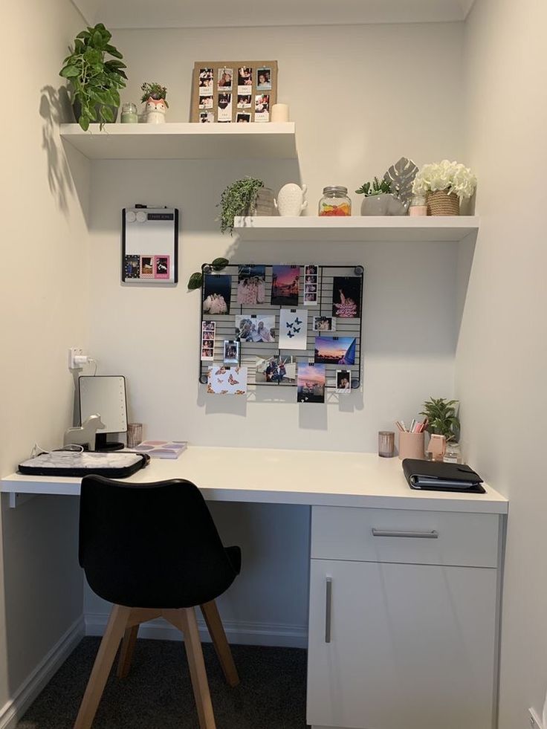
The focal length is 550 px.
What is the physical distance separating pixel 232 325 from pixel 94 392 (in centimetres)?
63

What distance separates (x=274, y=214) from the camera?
2.14m

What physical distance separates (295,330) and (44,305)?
969 mm

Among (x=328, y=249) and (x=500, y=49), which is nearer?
(x=500, y=49)

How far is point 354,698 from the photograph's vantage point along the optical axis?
1.71 metres

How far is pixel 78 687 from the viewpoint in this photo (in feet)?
6.54

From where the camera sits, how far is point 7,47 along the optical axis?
1688mm

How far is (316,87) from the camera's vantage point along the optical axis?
2248mm

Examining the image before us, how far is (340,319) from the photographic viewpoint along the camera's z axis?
89.4 inches

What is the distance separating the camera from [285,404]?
2.30 meters

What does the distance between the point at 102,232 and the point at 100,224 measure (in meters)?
0.03

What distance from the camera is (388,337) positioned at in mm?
2264

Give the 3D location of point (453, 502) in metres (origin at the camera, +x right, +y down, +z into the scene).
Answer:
(0.54, 0.41, 1.64)

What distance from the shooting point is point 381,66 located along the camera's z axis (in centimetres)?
222

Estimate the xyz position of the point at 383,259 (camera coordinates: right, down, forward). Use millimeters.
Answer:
(454, -431, 2256)

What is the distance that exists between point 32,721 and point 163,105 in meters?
2.26

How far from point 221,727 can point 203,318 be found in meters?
1.48

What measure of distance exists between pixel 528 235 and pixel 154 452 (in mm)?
1495

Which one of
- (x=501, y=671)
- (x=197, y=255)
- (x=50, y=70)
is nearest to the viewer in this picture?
(x=501, y=671)

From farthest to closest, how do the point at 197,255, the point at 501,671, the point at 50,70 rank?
1. the point at 197,255
2. the point at 50,70
3. the point at 501,671

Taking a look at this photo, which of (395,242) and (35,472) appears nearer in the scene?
(35,472)

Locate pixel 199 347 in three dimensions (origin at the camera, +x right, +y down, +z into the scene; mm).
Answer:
(-312, -72, 2314)
